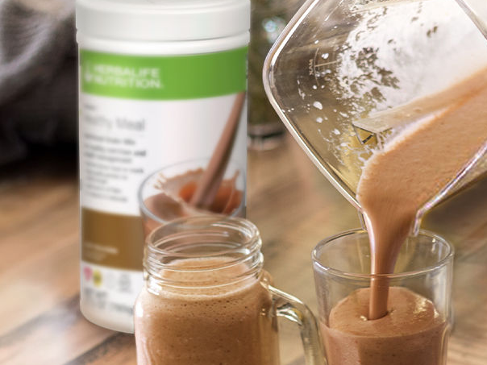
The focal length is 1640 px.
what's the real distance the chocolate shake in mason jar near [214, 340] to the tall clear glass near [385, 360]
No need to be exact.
10 cm.
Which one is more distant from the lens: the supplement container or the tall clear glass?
The supplement container.
